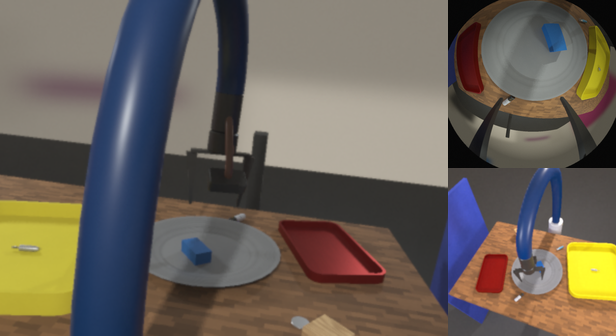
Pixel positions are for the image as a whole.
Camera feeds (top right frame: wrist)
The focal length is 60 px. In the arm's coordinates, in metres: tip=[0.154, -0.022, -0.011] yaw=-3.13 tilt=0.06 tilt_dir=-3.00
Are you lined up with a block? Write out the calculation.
Block: pixel (554, 37)
Where the gripper would land: (529, 82)
Gap right in the image ≈ 0.042 m
Gap up in the image ≈ 0.097 m
Image right, in the arm's axes = (cos(yaw), sin(yaw)) = (cos(-3.13), sin(-3.13)) = (-1.000, -0.012)
Image up, in the arm's axes = (-sin(yaw), cos(yaw)) = (0.012, -1.000)
Move = gap right × image right + gap up × image up = 0.042 × (-1.000, -0.012) + 0.097 × (0.012, -1.000) = (-0.041, -0.098) m
New position = tip + move = (0.154, -0.022) + (-0.041, -0.098) = (0.113, -0.120) m
Distance to move = √((-0.041)² + (-0.098)²) = 0.106 m
Lined up (within 0.02 m)? 0.106 ≥ 0.02, so no
